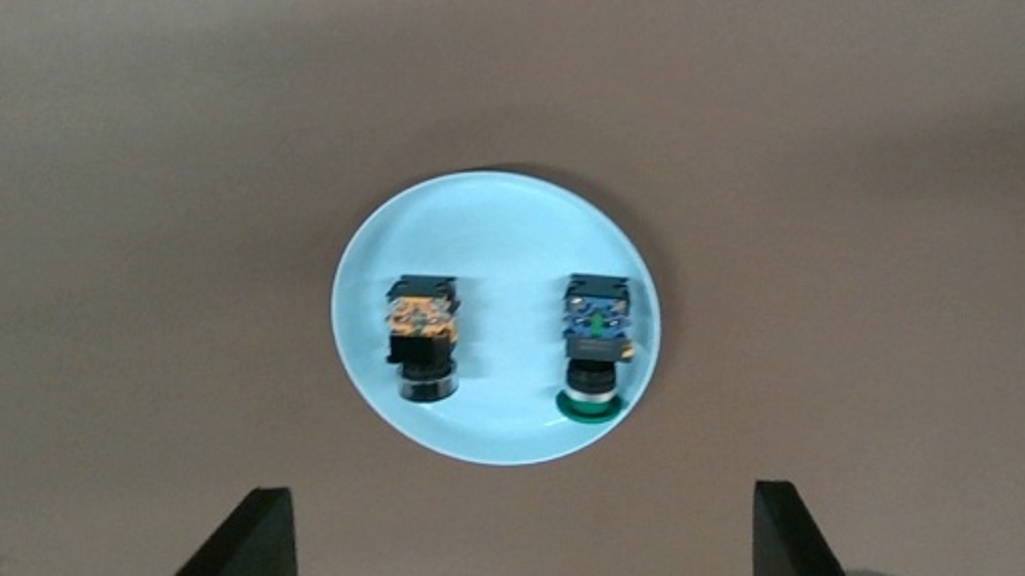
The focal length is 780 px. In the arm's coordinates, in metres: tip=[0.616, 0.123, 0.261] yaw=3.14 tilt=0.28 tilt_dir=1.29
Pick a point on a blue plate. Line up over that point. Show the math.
Blue plate: at (512, 235)
Going straight down, the gripper lands at: (597, 146)
Error right in the image: about -0.048 m
Error up in the image: about -0.051 m
Image right, in the arm's axes = (cos(yaw), sin(yaw)) = (cos(3.14), sin(3.14)) = (-1.000, 0.002)
Image up, in the arm's axes = (-sin(yaw), cos(yaw)) = (-0.002, -1.000)
Move = error right * image right + error up * image up = -0.048 * (-1.000, 0.002) + (-0.051) * (-0.002, -1.000) = (0.048, 0.051) m
New position = tip + move = (0.616, 0.123) + (0.048, 0.051) = (0.664, 0.174) m
Length of the move = sqrt(0.048^2 + 0.051^2) = 0.070 m
Lined up to begin with (within 0.02 m)? 0.070 >= 0.02, so no
